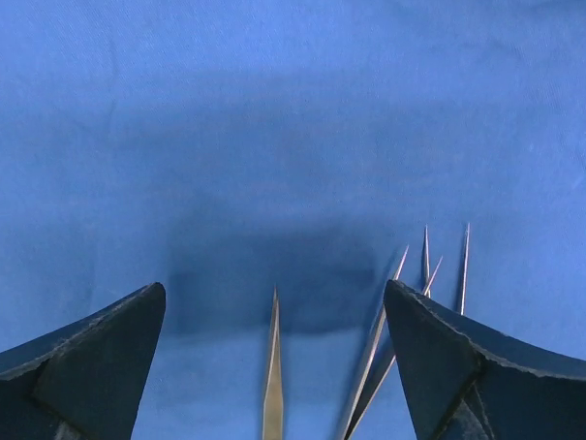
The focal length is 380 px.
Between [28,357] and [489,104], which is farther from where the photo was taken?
[489,104]

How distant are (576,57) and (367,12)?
8.3cm

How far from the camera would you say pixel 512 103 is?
5.79 inches

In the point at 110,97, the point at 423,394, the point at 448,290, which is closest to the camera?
the point at 423,394

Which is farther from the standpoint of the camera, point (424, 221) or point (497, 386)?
point (424, 221)

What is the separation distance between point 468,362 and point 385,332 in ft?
0.294

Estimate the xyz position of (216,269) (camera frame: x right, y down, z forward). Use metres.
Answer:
(-0.032, 0.021, 0.158)

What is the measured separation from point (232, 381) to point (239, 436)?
0.031m

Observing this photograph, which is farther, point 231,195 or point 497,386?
point 231,195

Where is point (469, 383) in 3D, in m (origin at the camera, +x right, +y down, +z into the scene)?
(0.038, 0.035, 0.080)

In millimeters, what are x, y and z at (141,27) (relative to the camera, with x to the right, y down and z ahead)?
(-54, -69, 136)

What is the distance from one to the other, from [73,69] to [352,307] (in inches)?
5.69

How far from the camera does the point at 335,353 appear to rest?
6.70 inches

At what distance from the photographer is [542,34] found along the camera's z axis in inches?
5.57

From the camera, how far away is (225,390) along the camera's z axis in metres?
0.173

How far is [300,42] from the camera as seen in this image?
0.139 meters

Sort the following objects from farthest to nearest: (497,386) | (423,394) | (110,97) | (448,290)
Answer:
(448,290)
(110,97)
(423,394)
(497,386)

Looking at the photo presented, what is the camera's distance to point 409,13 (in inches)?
5.44

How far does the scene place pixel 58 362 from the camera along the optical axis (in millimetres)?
80

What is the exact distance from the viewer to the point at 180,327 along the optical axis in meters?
0.164

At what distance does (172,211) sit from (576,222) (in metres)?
0.171

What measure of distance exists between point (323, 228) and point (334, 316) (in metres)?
0.041

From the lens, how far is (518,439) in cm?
6.4
